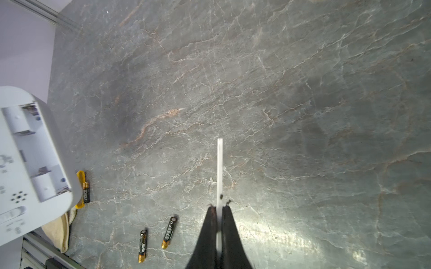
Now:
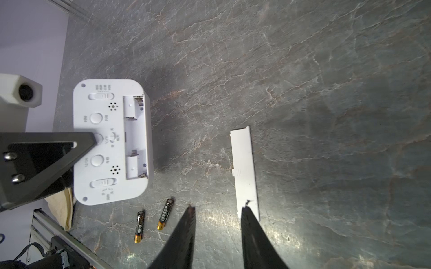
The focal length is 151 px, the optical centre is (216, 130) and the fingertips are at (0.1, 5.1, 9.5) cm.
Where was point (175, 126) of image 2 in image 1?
[175, 145]
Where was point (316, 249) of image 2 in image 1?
[316, 261]
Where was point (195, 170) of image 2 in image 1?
[197, 188]
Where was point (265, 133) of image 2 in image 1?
[264, 152]
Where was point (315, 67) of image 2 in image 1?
[308, 91]
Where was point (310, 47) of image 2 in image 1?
[302, 72]
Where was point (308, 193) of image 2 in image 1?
[307, 209]
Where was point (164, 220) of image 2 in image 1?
[168, 238]
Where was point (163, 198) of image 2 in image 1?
[166, 216]
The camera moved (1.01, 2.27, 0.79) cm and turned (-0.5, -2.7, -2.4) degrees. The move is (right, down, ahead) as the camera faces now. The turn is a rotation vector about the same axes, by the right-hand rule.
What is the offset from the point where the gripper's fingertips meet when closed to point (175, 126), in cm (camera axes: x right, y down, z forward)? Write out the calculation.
In image 1: (175, 145)
Lens distortion: small, but non-square pixels can throw off triangulation
Depth by eye ≈ 24.0 cm
Right of the camera = (x - centre x) * depth / focal length = (175 - 216) * 24.0 / 151 = -6.5 cm
Down from the camera = (y - centre y) * depth / focal length = (126 - 130) * 24.0 / 151 = -0.6 cm
From the fingertips = (right, down, depth) - fingertips = (-6.5, -0.6, 24.0) - (0.1, 5.1, 9.5) = (-6.6, -5.7, 14.5) cm
Is that point where the fingertips would close? no
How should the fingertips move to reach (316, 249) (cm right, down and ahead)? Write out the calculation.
In image 1: (316, 261)
Lens distortion: small
With the camera's turn undone = (316, 261) rotated by (0.5, 2.7, 2.4) degrees = (320, 267)
Disparity in y = 267 - 249 = 18 px
Pixels from centre = 267 - 130 = 137 px
Depth = (focal length * move down - pixels from centre * move ahead) / disparity = (151 * 2.27 - 137 * 0.79) / 18 = (342.77 - 108.23) / 18 = 234.54 / 18 = 13.0 cm
Right of the camera ≈ 8.5 cm
Down from the camera ≈ 9.5 cm
From the fingertips = (right, down, depth) - fingertips = (8.5, 9.5, 13.0) - (0.1, 5.1, 9.5) = (8.4, 4.4, 3.5) cm
Is that point where the fingertips would close? no
